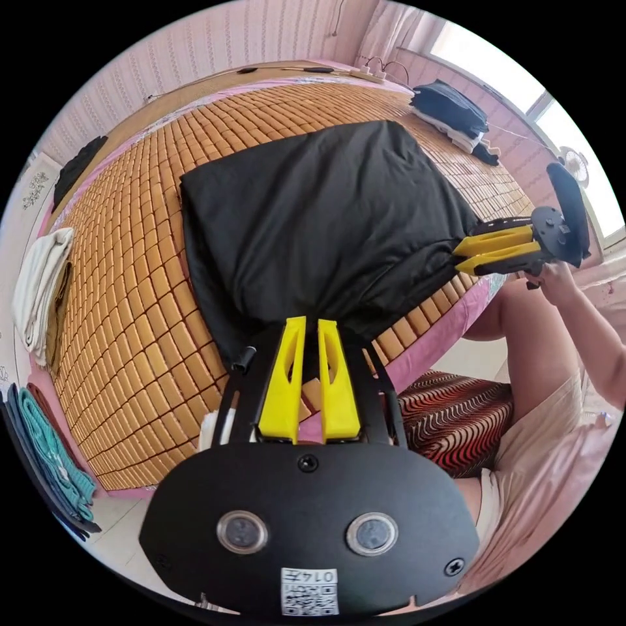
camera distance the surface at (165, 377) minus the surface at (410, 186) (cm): -6.0
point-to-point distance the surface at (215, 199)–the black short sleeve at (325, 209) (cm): 14.6
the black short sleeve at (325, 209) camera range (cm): 20.9
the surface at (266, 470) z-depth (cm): 4.3
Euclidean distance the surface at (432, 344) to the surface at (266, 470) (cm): 24.2
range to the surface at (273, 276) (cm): 19.2
